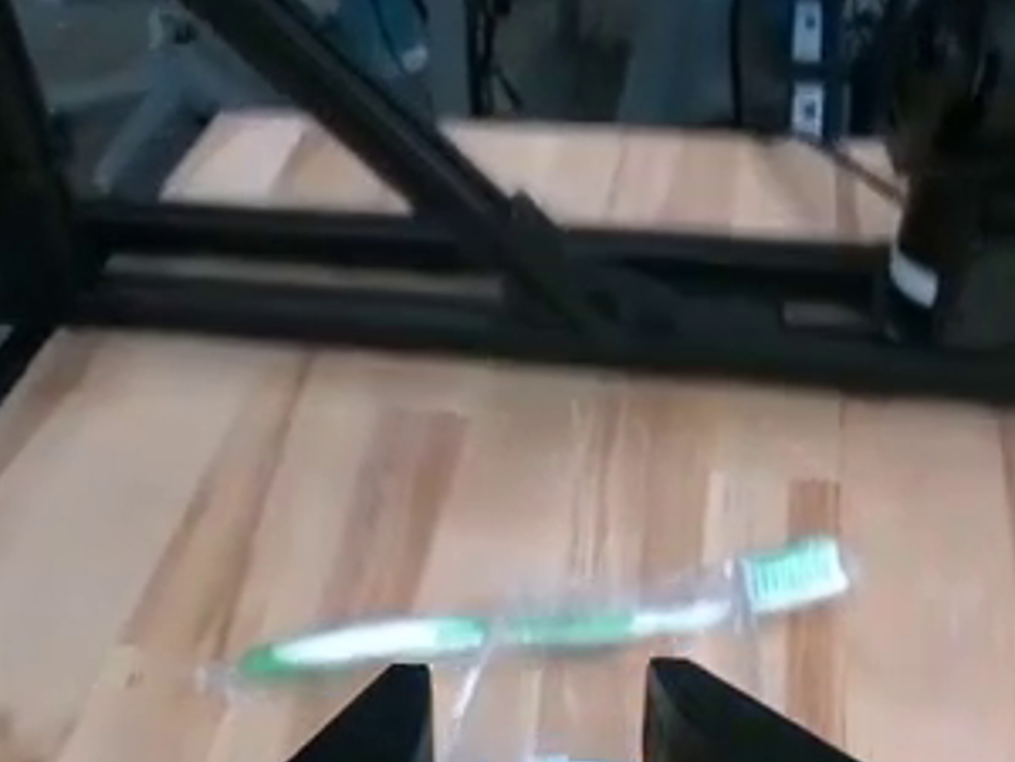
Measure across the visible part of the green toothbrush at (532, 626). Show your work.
Physical span ≈ 18.7 cm
Opposite edges: (247, 680), (845, 567)
Span in the image = √((845 - 247)² + (680 - 567)²) = 609 px
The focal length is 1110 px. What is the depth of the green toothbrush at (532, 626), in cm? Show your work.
Distance = focal length · physical span / span in the image = 1110 · 18.7 / 609 = 34.1 cm
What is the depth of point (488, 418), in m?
0.409
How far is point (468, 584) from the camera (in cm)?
35.4
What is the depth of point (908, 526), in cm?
35.9
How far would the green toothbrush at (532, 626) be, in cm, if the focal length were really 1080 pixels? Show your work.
Distance = focal length · physical span / span in the image = 1080 · 18.7 / 609 = 33.2 cm
